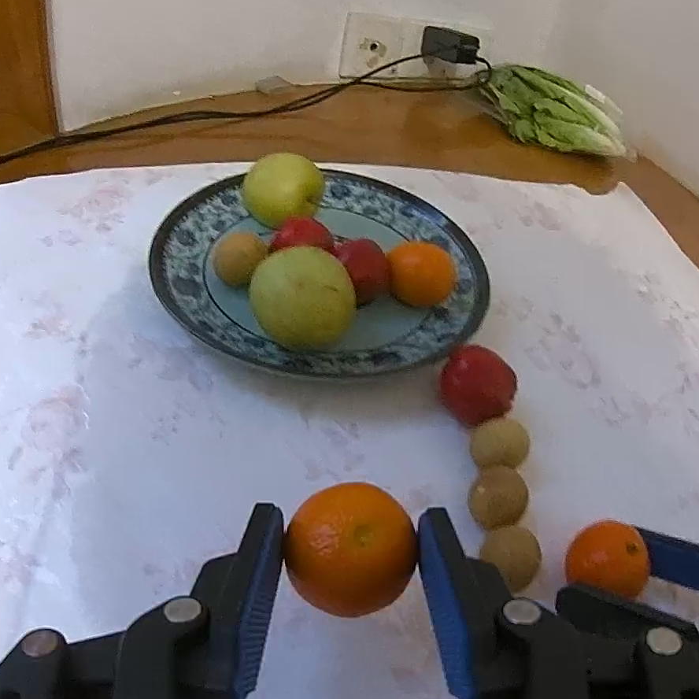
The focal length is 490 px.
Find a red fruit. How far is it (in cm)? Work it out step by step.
Position in the image: (477, 384)
Endpoints: (449, 359), (504, 413)
Apparent span = √((504 − 449)² + (413 − 359)²) = 77 px
Actual span ≈ 3.2 cm
Depth = focal length × actual span ÷ apparent span = 490 × 3.2 ÷ 77 = 20.4 cm
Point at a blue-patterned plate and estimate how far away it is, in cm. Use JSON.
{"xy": [390, 338], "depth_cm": 22.5}
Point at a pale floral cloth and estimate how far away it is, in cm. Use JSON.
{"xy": [53, 462], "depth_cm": 16.3}
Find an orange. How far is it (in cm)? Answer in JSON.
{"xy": [350, 547], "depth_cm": 10.8}
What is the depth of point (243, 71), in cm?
42.9
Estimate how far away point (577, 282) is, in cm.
29.6
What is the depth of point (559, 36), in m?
0.59
